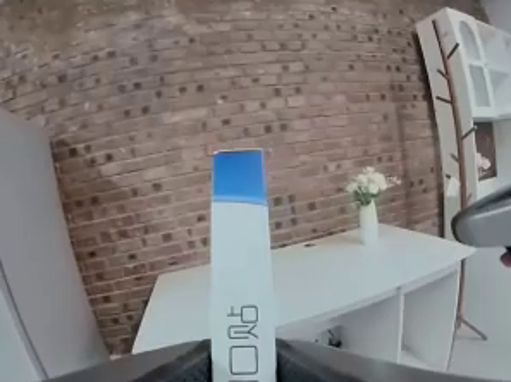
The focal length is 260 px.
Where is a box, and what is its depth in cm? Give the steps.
Pixel: (243, 343)
Endpoints: (210, 334), (275, 333)
Apparent span = √((275 - 210)² + (334 - 333)²) = 65 px
True span ≈ 2.5 cm
Distance from the camera = focal length · true span / apparent span = 260 · 2.5 / 65 = 10.0 cm
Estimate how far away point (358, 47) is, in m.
1.291
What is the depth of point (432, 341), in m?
1.008
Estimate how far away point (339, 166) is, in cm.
133.9
